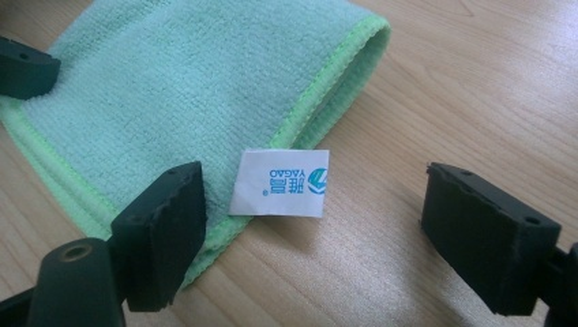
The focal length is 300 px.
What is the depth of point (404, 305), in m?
0.091
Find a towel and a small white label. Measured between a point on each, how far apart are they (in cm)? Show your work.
Towel: at (199, 79), depth ≈ 10.1 cm
Small white label: at (281, 175), depth ≈ 8.5 cm
Offset in the image plane ≈ 4.3 cm
Depth offset = 10.1 - 8.5 = 1.6 cm
Straight-line distance = sqrt(offset in the image plane^2 + depth offset^2) = sqrt(4.3^2 + 1.6^2) = 4.6 cm
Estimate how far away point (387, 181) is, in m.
0.111
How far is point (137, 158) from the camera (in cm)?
9.9
